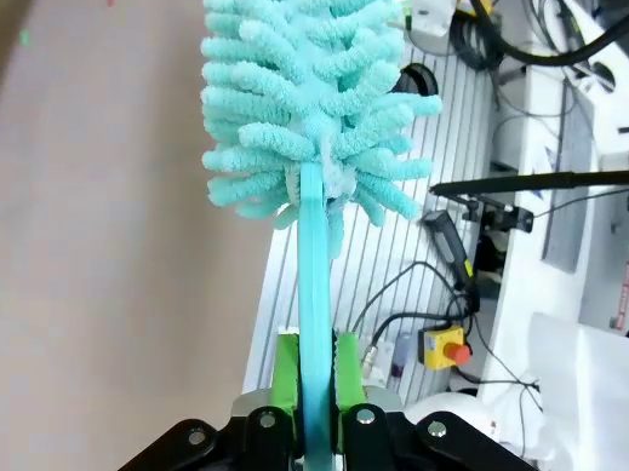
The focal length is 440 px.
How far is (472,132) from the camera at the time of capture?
36.08 inches

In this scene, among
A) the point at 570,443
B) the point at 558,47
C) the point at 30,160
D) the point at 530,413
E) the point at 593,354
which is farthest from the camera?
the point at 558,47

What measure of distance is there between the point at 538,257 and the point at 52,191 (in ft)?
2.96

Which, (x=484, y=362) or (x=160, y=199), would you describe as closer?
(x=160, y=199)

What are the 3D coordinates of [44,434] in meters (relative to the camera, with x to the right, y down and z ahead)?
(-0.347, 0.255, 0.449)

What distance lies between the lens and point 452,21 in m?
0.87

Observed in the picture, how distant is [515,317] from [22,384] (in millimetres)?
881

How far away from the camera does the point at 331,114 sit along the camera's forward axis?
0.13 meters

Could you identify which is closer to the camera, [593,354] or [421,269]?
[593,354]

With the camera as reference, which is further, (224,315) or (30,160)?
(224,315)

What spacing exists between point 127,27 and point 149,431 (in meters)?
0.53

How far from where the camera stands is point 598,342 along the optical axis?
22.53 inches

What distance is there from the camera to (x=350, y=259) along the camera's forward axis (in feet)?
2.59

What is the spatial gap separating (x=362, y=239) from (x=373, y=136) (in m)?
0.67

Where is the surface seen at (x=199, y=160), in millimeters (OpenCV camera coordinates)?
(-143, -94, 532)

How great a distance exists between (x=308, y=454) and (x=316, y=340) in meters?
0.03

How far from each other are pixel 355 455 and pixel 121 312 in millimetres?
476

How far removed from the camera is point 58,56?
44.6cm

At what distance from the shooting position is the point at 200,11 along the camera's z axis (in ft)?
1.71

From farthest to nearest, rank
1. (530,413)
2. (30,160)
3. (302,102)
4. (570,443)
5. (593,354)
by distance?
(530,413), (570,443), (593,354), (30,160), (302,102)

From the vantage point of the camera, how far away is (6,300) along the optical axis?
43.2 cm

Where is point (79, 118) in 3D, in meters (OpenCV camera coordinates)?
(-0.281, -0.143, 0.464)

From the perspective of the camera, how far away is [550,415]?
2.273 ft
